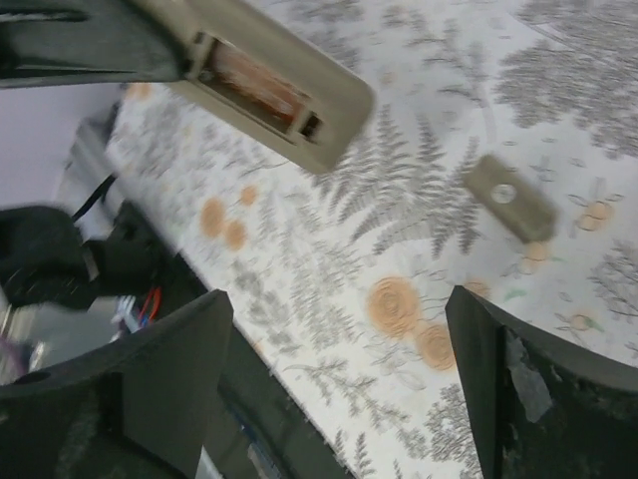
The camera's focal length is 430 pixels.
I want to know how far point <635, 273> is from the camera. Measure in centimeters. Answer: 20.0
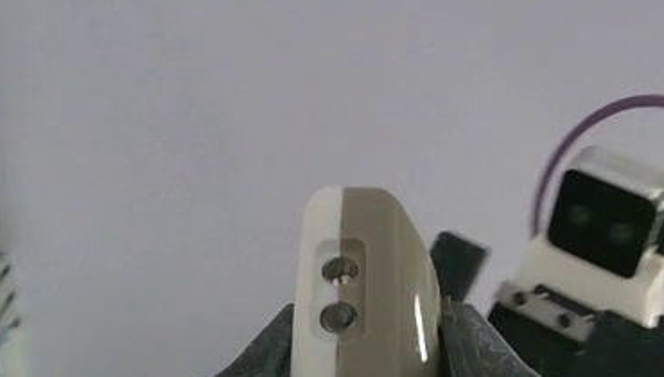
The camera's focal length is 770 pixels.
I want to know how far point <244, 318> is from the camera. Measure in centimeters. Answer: 83.0
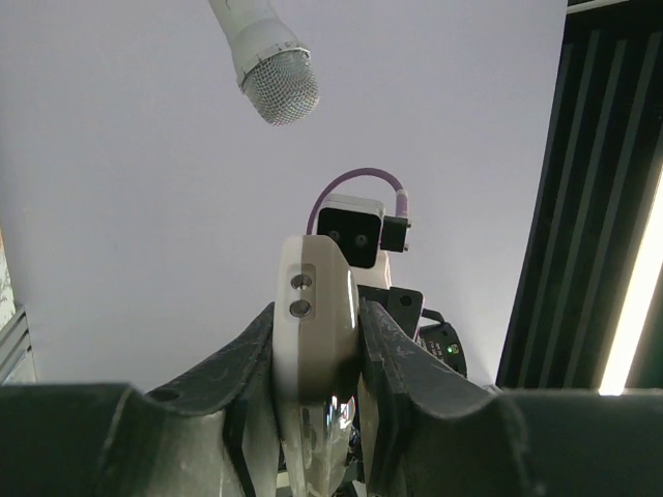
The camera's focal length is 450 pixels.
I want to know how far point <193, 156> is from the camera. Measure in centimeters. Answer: 70.9
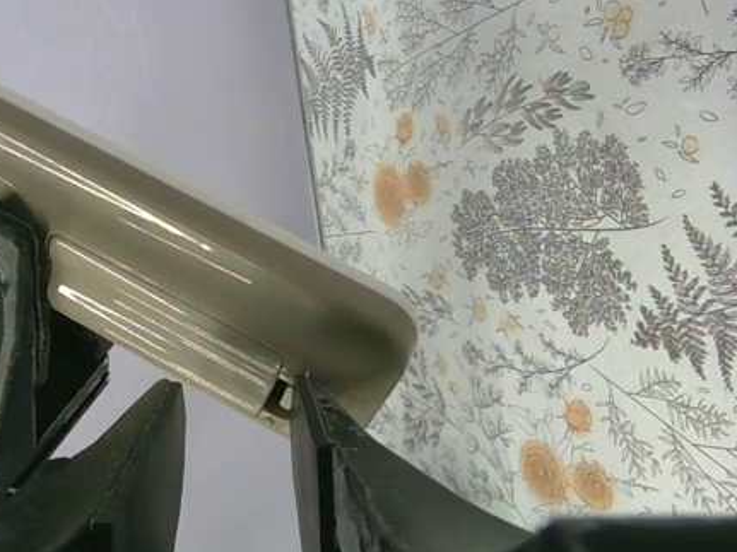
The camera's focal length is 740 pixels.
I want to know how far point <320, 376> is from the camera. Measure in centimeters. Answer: 15.0
